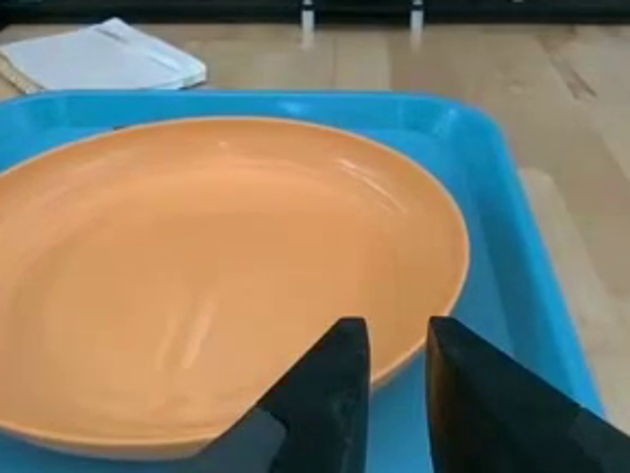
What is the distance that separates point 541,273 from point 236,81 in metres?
0.349

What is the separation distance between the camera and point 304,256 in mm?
368

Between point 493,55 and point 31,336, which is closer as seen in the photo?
point 31,336

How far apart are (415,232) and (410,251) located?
0.013 meters

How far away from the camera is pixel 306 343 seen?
1.028ft

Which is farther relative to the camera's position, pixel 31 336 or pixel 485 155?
pixel 485 155

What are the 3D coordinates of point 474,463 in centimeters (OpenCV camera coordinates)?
(1.8, 2.5, 7.7)

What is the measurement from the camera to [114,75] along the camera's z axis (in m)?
0.578

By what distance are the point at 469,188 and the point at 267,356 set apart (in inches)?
7.46

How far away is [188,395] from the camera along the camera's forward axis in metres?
0.288

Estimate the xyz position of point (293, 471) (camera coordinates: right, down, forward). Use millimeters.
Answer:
(-2, 20, 62)

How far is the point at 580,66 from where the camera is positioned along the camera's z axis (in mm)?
604

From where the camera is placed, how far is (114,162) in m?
0.404

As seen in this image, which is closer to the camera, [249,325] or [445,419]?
[445,419]

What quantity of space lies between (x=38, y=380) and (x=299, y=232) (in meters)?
0.154

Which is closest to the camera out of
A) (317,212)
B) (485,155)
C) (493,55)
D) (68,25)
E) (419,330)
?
(419,330)

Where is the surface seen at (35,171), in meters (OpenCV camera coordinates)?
(-0.151, -0.035, 0.383)

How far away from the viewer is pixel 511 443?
2.60 inches

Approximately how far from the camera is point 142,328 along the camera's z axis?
32.4 cm

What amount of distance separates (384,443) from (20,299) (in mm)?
186

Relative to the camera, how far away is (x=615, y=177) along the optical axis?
440 millimetres

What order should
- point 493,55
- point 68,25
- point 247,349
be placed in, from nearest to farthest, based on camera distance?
point 247,349 → point 493,55 → point 68,25

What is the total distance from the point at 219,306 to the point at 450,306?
0.376 ft
